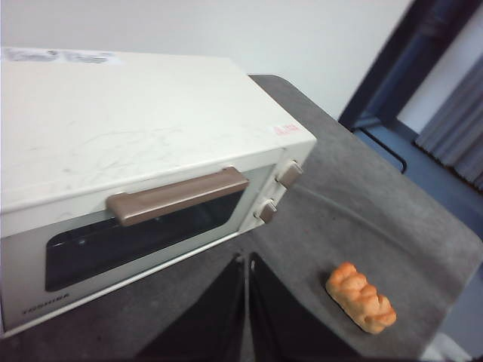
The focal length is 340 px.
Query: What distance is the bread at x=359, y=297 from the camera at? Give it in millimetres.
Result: 499
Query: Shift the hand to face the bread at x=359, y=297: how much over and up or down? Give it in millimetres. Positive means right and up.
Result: +162, -262
